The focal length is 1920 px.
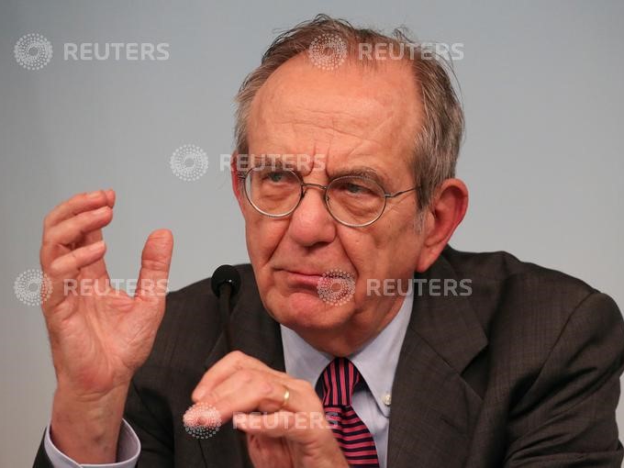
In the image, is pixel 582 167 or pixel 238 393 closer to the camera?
pixel 238 393

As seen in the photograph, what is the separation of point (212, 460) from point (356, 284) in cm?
61

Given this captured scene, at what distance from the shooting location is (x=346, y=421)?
4.85m

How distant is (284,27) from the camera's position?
17.6 feet

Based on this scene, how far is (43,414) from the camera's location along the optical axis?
5974mm

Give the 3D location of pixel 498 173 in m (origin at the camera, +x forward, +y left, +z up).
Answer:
(5.91, -0.57, 0.18)

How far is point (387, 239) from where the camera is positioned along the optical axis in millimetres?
4687

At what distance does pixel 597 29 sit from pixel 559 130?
329 mm

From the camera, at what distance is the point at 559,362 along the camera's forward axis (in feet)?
15.6

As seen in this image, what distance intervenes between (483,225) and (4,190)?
1.49 metres

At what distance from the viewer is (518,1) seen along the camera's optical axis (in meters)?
5.75

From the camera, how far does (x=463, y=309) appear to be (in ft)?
16.9

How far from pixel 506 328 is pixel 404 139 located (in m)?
0.63

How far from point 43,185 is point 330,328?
1.48 m

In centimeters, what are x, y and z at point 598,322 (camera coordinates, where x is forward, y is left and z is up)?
(491, -73, -23)

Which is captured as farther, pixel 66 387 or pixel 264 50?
pixel 264 50

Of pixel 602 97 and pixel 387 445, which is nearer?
pixel 387 445

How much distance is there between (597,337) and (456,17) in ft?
4.05

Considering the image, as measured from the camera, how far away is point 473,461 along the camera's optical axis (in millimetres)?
4632

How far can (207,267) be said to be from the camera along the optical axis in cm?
561

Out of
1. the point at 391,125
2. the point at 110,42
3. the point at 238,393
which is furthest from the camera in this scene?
the point at 110,42

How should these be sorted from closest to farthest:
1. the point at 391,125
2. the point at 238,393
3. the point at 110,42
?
the point at 238,393, the point at 391,125, the point at 110,42

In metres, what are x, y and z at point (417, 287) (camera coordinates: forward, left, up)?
(5.28, -0.29, -0.15)
